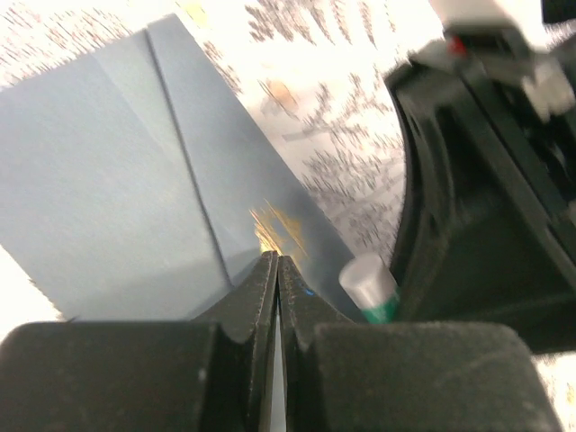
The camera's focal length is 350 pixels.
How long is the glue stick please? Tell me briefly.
I make the glue stick about 2.8 cm.
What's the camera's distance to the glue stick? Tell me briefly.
Depth: 13.8 cm.
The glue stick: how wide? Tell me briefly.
I'd say 1.8 cm.
